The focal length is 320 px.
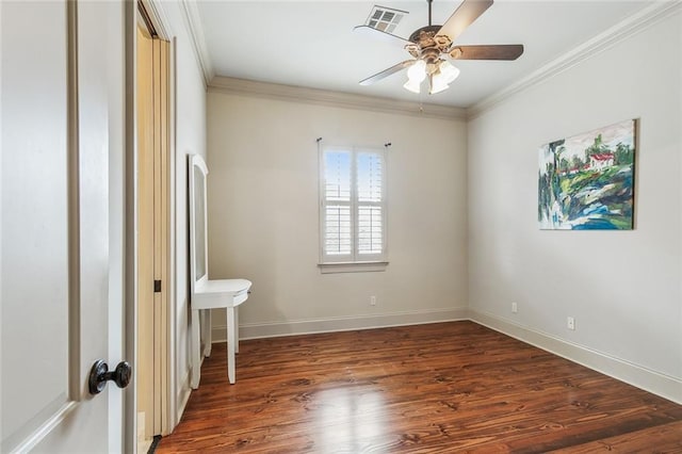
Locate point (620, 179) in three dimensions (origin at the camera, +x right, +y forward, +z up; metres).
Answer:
(2.29, 2.63, 0.39)

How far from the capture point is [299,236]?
379cm

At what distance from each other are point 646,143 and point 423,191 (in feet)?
7.26

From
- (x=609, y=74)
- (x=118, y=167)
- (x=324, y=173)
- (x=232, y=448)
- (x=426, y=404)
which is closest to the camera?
(x=118, y=167)

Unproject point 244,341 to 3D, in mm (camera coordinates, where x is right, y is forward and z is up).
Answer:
(-1071, 3561, -1272)

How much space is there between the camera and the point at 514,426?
2.04 metres

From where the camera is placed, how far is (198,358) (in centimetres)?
254

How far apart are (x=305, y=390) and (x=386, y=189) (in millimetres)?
2547

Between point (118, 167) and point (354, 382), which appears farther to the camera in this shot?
point (354, 382)

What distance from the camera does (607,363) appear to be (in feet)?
9.07

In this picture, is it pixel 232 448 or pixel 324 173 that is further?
pixel 324 173

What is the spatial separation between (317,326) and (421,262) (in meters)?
1.60

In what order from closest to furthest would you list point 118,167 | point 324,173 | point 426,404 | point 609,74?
point 118,167 < point 426,404 < point 609,74 < point 324,173

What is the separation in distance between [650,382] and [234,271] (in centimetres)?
381

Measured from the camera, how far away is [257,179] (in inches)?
145

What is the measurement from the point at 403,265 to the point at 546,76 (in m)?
2.59

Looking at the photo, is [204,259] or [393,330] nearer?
[204,259]

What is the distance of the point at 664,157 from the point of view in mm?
2373

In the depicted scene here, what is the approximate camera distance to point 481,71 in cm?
338

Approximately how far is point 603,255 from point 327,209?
272cm

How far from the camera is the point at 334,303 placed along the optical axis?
391cm

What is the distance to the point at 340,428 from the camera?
2021mm

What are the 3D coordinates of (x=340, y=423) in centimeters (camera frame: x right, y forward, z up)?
(0, 208, -127)
